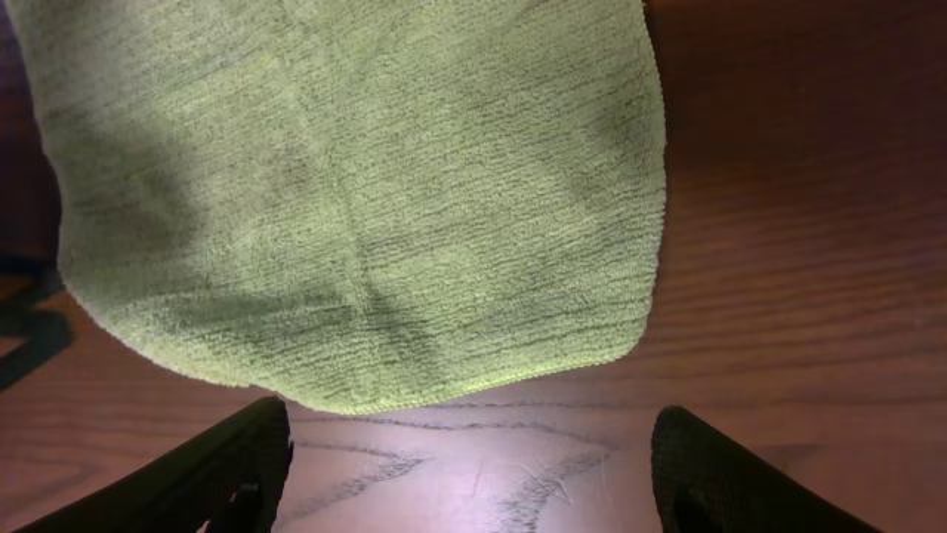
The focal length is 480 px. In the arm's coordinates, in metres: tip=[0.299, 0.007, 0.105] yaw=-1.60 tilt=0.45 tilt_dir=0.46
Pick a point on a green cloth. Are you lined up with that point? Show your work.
Green cloth: at (360, 171)
Where the gripper would land: (523, 345)
Error right in the image ≈ -0.076 m
Error up in the image ≈ 0.072 m
Image right, in the arm's axes = (cos(yaw), sin(yaw)) = (cos(-1.60), sin(-1.60)) = (-0.029, -1.000)
Image up, in the arm's axes = (-sin(yaw), cos(yaw)) = (1.000, -0.029)
Move = error right * image right + error up * image up = -0.076 * (-0.029, -1.000) + 0.072 * (1.000, -0.029) = (0.074, 0.074) m
Target = tip + move = (0.299, 0.007) + (0.074, 0.074) = (0.373, 0.081) m
Distance to move = sqrt(0.074^2 + 0.074^2) = 0.105 m
Lined up (within 0.02 m)? 0.105 >= 0.02, so no
